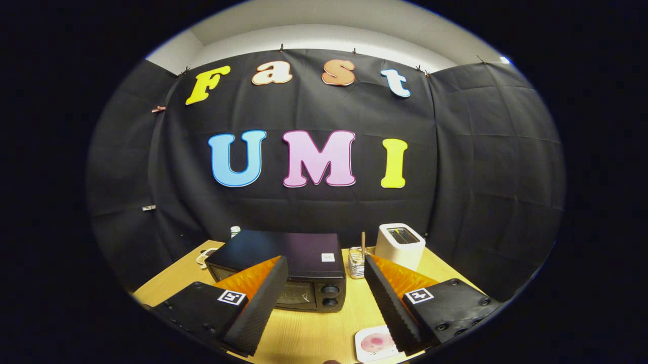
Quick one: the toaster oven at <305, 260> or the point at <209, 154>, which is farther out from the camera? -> the point at <209, 154>
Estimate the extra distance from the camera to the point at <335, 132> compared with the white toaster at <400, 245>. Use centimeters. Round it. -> ~38 cm
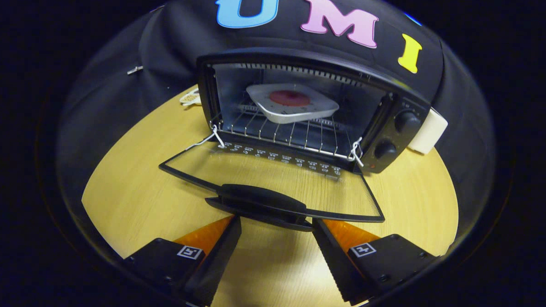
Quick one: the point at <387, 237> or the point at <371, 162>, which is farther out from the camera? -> the point at <371, 162>
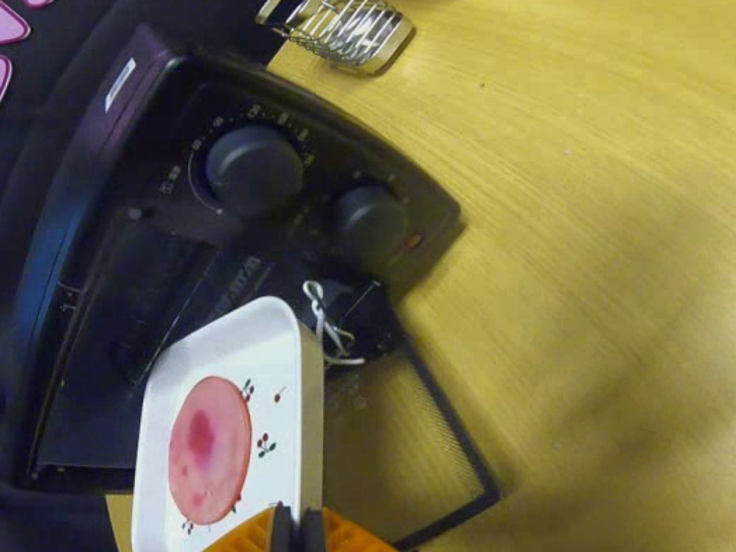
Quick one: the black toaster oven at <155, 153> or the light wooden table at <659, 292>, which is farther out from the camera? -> the light wooden table
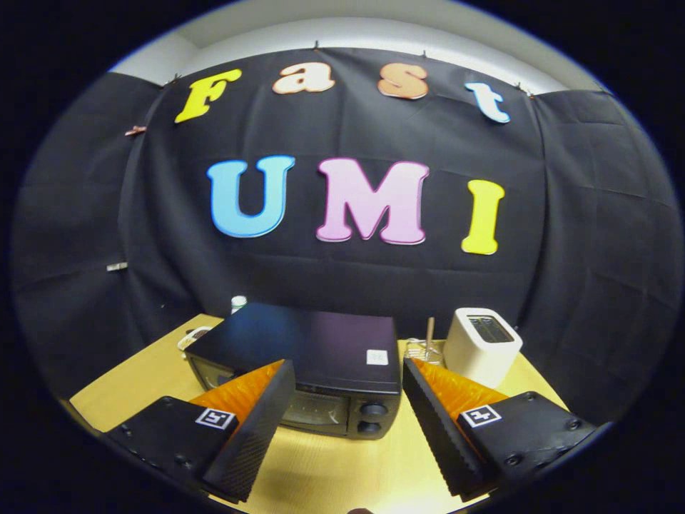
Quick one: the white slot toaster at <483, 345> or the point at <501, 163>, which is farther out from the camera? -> the point at <501, 163>
